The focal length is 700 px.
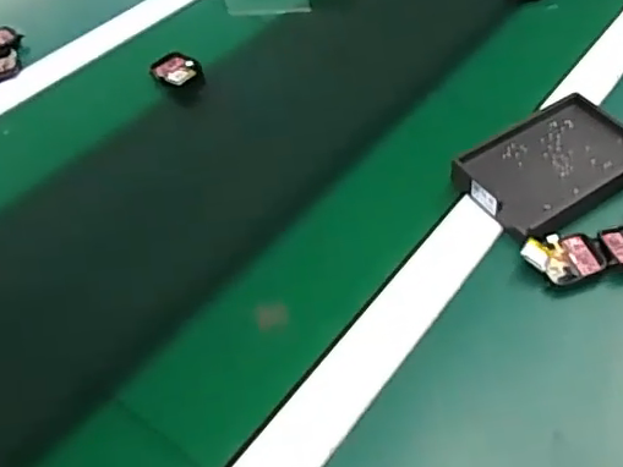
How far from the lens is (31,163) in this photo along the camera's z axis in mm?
663

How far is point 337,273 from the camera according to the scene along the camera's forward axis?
527 millimetres

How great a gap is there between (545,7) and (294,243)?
0.400m

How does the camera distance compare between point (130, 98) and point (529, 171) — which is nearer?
point (529, 171)

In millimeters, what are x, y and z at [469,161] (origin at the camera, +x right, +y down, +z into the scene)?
(121, -55, 519)

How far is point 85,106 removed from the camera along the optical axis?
2.313ft

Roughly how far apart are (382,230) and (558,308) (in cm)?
15.6

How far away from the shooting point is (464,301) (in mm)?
476

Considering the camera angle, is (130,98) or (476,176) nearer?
(476,176)

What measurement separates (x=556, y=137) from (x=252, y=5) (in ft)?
2.002

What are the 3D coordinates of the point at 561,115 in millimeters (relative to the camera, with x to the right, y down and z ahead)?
(208, -98, 552)

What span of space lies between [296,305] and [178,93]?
0.274 m

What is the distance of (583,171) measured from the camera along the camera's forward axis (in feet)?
1.677

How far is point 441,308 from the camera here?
47.3cm

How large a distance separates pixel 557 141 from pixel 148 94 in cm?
42.3

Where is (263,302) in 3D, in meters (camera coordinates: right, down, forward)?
(-0.031, 0.047, 0.502)

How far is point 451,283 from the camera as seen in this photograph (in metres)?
0.482

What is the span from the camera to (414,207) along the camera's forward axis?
22.83 inches

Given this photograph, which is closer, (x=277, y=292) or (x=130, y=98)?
(x=277, y=292)

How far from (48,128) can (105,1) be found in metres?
0.371

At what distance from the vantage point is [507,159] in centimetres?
52.5
